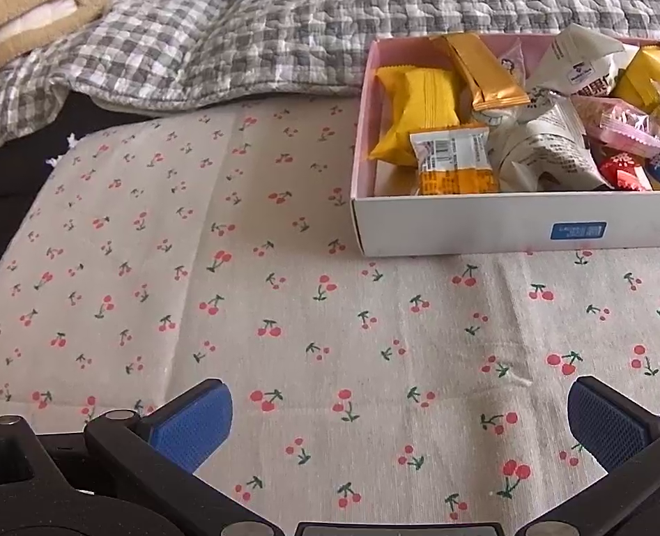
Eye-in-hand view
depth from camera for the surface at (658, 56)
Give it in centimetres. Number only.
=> 32.9
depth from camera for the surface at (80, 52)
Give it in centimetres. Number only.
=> 48.3
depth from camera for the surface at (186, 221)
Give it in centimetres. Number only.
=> 36.9
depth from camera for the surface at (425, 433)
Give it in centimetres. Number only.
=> 23.4
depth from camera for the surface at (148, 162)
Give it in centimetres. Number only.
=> 43.4
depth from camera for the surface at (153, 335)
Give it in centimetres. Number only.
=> 30.5
